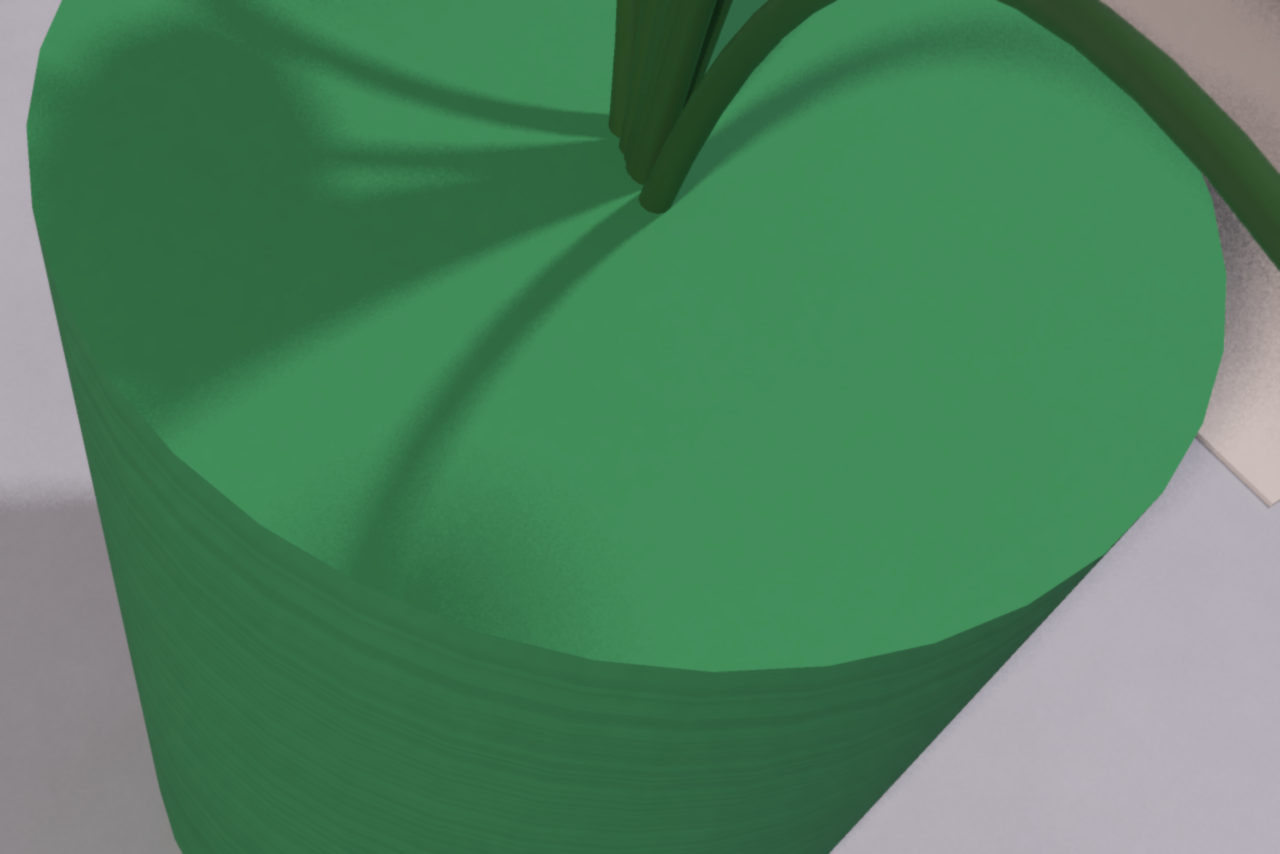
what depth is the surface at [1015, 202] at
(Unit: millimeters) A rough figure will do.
341 mm.
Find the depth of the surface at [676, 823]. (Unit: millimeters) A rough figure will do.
328 mm.
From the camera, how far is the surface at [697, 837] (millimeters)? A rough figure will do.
334 mm.
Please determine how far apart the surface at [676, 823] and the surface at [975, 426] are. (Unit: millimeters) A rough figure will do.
58 mm.
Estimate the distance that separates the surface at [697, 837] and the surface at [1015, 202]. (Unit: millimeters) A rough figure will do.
85 mm.
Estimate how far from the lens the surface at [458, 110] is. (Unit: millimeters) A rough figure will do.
333 mm.
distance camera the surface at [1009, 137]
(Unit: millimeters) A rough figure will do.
348 mm.
